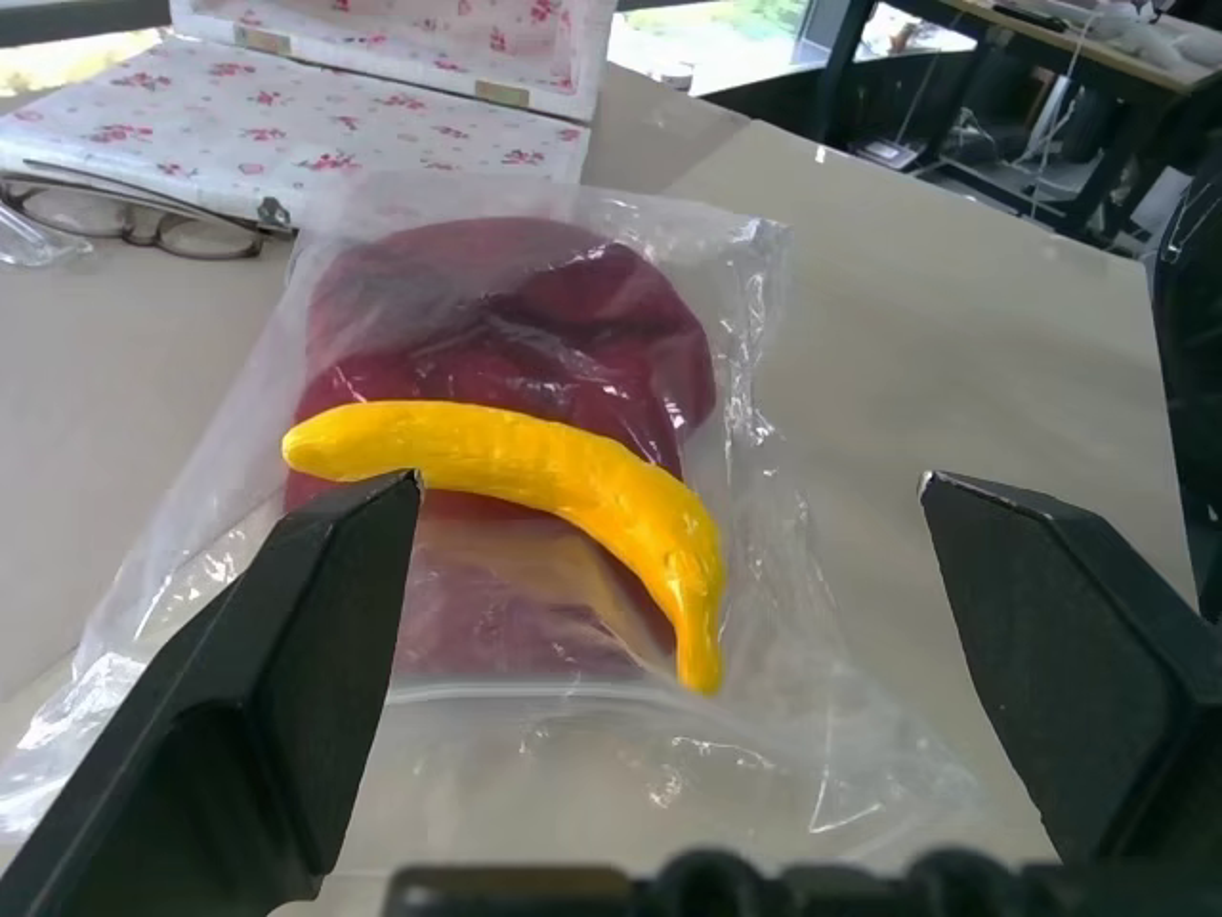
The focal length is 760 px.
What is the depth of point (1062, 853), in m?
0.07
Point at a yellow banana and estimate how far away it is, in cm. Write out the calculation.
Pixel: (558, 469)
Endpoints: (362, 403), (718, 600)
Apparent size = sqrt((718 - 362)^2 + (600 - 403)^2) = 407 px
Real size ≈ 11.2 cm
Depth = focal length * real size / apparent size = 760 * 11.2 / 407 = 20.9 cm
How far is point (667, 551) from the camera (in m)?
0.21
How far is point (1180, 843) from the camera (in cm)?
6.1
